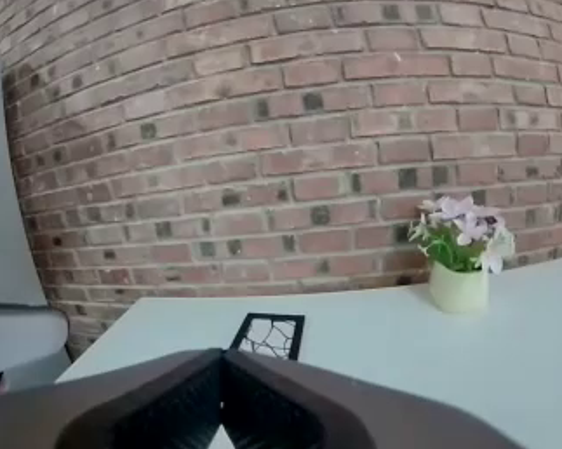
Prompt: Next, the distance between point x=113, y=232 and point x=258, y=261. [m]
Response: 0.370

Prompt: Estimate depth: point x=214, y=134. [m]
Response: 0.515

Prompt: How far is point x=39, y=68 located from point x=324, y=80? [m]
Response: 0.739

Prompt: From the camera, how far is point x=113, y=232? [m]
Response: 0.569

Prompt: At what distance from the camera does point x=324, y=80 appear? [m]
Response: 0.489

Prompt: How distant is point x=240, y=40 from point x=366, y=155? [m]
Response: 0.344

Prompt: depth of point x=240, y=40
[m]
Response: 0.470

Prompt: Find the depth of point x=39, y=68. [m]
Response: 0.457

